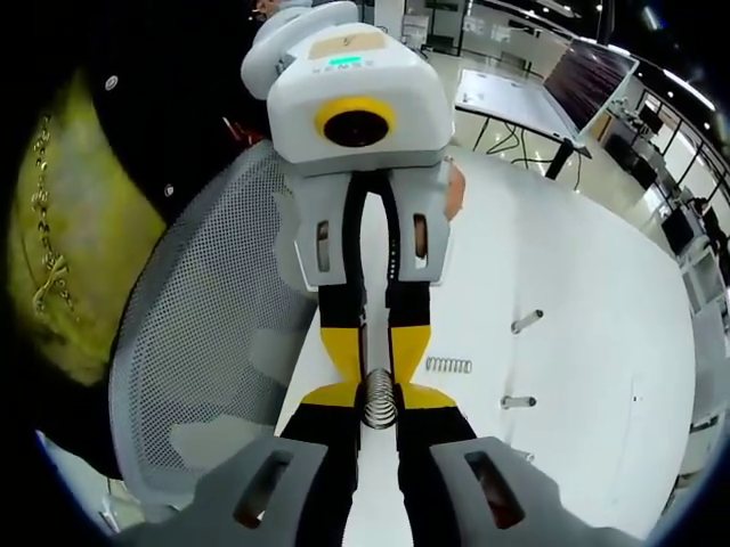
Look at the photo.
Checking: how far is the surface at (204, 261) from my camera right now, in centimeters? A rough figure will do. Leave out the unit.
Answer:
20
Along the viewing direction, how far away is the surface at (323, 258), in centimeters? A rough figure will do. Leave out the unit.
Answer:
12
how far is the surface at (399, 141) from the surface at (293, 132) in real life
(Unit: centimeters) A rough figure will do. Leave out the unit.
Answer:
4
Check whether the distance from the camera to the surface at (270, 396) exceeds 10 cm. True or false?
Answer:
True
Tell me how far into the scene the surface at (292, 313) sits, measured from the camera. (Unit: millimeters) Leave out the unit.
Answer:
311
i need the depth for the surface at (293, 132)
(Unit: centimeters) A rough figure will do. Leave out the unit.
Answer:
7
